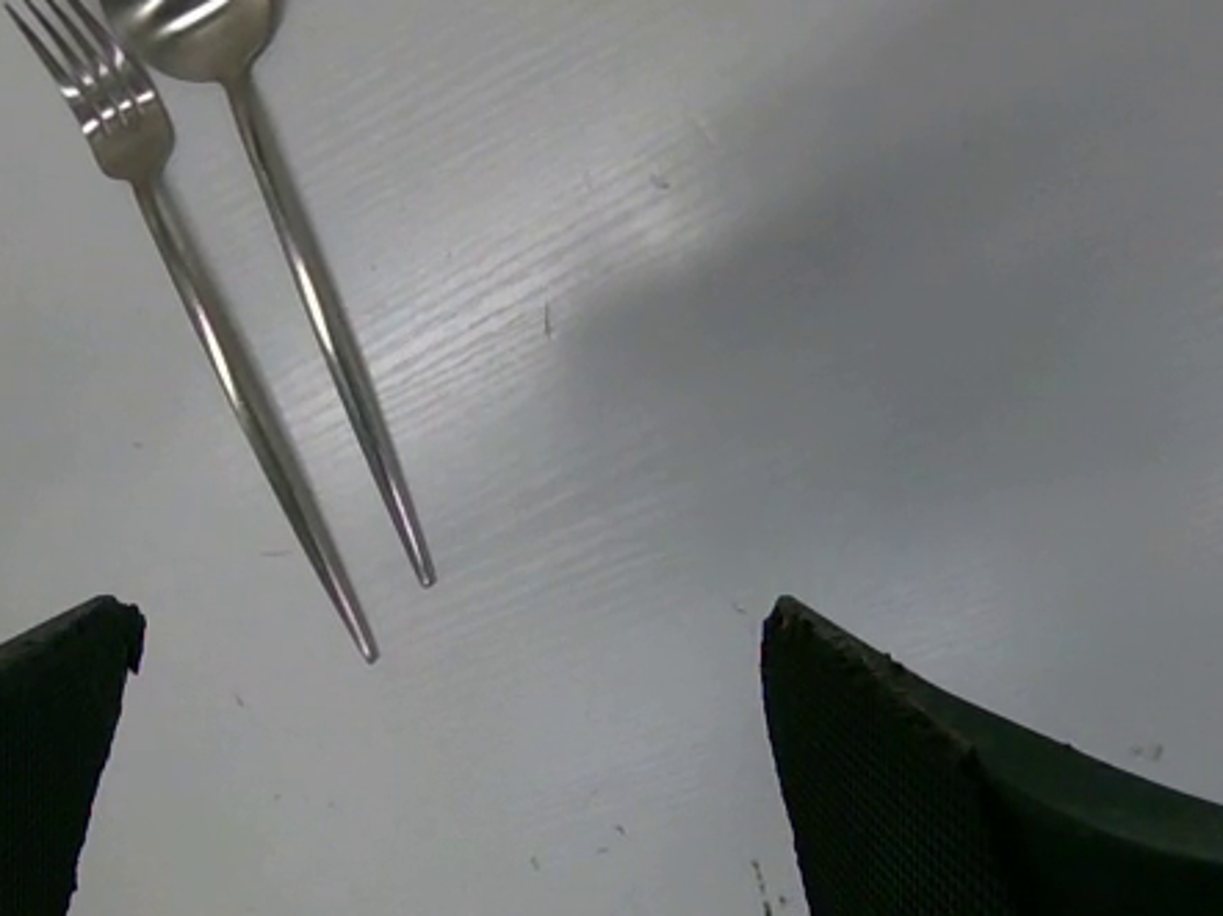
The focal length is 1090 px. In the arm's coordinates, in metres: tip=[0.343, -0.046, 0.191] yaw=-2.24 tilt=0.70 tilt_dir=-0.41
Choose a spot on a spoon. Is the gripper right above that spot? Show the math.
Spoon: at (289, 236)
Spot straight below the gripper: (594, 428)
Error right in the image: about -0.092 m
Error up in the image: about 0.055 m
Image right, in the arm's axes = (cos(yaw), sin(yaw)) = (cos(-2.24), sin(-2.24)) = (-0.620, -0.784)
Image up, in the arm's axes = (-sin(yaw), cos(yaw)) = (0.784, -0.620)
Move = error right * image right + error up * image up = -0.092 * (-0.620, -0.784) + 0.055 * (0.784, -0.620) = (0.100, 0.038) m
Goal = tip + move = (0.343, -0.046) + (0.100, 0.038) = (0.443, -0.008) m
Length of the move = sqrt(0.100^2 + 0.038^2) = 0.107 m
Lined up (within 0.02 m)? 0.107 >= 0.02, so no
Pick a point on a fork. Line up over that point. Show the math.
Fork: at (203, 316)
Spot straight below the gripper: (594, 428)
Error right in the image: about -0.120 m
Error up in the image: about 0.031 m
Image right, in the arm's axes = (cos(yaw), sin(yaw)) = (cos(-2.24), sin(-2.24)) = (-0.620, -0.784)
Image up, in the arm's axes = (-sin(yaw), cos(yaw)) = (0.784, -0.620)
Move = error right * image right + error up * image up = -0.120 * (-0.620, -0.784) + 0.031 * (0.784, -0.620) = (0.099, 0.075) m
Goal = tip + move = (0.343, -0.046) + (0.099, 0.075) = (0.442, 0.029) m
Length of the move = sqrt(0.099^2 + 0.075^2) = 0.124 m
Lined up before moving (within 0.02 m)? 0.124 >= 0.02, so no
